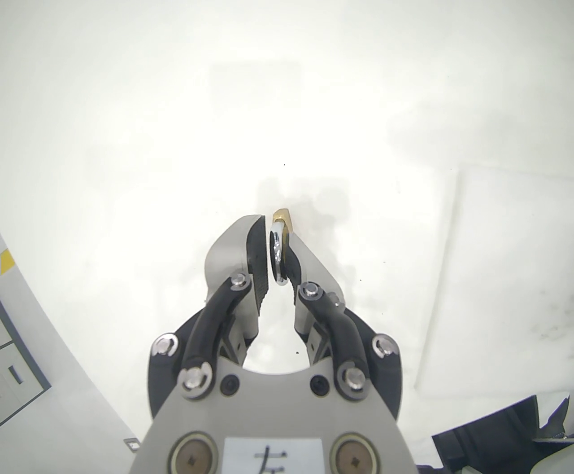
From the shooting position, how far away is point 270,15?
14.0cm

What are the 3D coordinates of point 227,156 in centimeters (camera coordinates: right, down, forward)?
(-4.0, -6.2, 16.4)

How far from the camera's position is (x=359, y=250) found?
171 mm

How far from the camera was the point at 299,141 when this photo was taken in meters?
0.16

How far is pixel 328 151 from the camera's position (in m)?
0.16

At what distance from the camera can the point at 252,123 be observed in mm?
157

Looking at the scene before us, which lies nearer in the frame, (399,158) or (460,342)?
(399,158)

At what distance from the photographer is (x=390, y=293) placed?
17.6 cm

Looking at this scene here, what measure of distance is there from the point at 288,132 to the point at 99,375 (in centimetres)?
32.1

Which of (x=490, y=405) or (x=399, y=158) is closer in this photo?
(x=399, y=158)

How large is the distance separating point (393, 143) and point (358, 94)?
42 millimetres

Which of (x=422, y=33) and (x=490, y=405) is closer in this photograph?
(x=422, y=33)

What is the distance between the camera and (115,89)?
0.525 feet

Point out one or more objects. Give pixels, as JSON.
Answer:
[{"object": "lock", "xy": [282, 220]}]

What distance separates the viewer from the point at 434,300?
173 mm

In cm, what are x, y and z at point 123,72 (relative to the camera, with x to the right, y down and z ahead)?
(-12.2, -12.9, 15.7)

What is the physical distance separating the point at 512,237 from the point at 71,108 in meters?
0.38

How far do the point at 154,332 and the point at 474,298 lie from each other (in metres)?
0.29
